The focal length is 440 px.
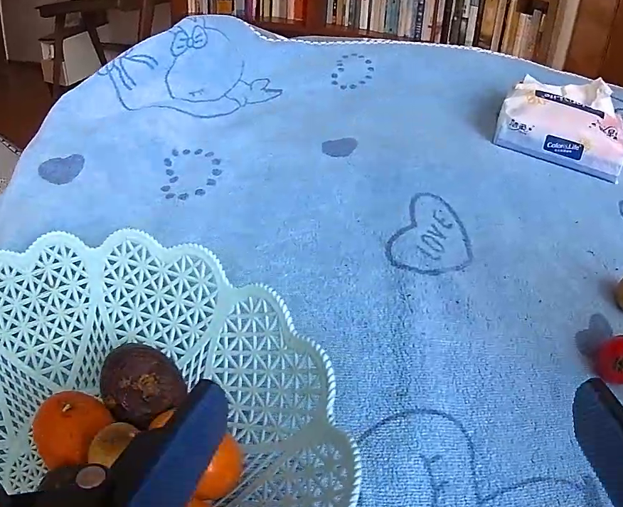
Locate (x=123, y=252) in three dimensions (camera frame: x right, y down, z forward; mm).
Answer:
(-96, -1, 209)

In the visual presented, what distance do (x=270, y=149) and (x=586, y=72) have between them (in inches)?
51.48

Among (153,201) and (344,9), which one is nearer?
(153,201)

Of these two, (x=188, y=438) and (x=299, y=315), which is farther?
(x=299, y=315)

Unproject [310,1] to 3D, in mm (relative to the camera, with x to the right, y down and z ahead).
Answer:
(-41, -903, 1396)

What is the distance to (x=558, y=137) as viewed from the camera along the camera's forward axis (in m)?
0.339

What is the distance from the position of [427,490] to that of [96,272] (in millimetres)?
189

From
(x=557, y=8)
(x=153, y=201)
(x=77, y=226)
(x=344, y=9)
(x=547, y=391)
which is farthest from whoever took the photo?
(x=344, y=9)

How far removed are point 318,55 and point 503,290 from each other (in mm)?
382

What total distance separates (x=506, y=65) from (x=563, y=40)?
969 millimetres

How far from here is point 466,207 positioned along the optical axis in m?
0.307

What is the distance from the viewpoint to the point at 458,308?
24.0cm

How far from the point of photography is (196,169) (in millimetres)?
331

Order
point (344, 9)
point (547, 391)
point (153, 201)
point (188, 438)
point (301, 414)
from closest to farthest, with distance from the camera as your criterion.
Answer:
1. point (188, 438)
2. point (301, 414)
3. point (547, 391)
4. point (153, 201)
5. point (344, 9)

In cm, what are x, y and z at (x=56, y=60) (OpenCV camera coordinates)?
(-180.0, -127.4, 240.8)

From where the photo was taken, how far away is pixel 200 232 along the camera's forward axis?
28.4cm

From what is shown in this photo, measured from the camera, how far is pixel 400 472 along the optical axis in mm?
170

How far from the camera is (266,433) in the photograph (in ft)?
0.568

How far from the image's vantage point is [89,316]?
0.677 feet

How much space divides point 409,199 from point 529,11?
1.124 metres

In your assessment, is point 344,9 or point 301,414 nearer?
point 301,414

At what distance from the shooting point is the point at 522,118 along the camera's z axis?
34.8 centimetres

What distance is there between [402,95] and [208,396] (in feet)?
1.352
